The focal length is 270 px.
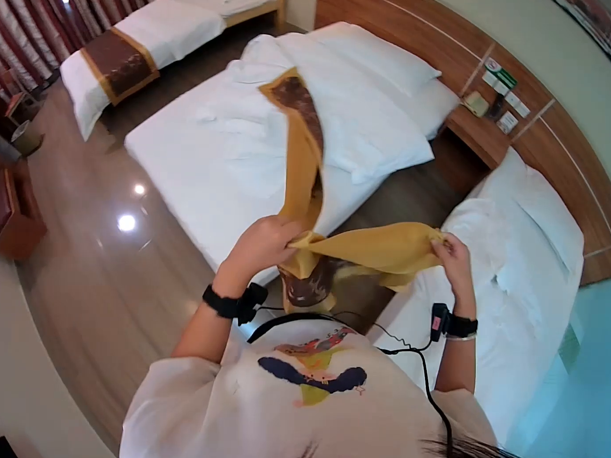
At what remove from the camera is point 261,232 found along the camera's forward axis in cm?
37.6

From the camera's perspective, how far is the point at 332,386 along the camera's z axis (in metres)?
0.26

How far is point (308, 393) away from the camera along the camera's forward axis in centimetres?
23.8

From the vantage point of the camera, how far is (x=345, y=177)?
1.19 meters

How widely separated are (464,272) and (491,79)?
62.50 inches

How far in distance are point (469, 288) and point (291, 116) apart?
30.82 inches

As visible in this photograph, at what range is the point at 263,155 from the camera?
121.0cm

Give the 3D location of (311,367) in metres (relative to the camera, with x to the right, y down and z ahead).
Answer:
(0.009, 0.160, 0.286)

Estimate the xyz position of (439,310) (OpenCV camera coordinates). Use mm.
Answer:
(247, 144, 436)

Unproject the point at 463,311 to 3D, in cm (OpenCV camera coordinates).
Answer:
(28.2, 13.9, 40.2)

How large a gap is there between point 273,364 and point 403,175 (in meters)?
1.46

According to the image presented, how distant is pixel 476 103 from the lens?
1.37 meters

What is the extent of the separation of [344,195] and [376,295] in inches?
22.63

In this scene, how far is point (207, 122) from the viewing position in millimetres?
1238

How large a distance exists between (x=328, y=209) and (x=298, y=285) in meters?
0.71

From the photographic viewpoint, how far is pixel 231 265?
1.232ft

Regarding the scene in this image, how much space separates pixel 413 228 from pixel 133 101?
1.93 metres

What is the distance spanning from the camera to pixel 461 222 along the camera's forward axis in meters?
1.20
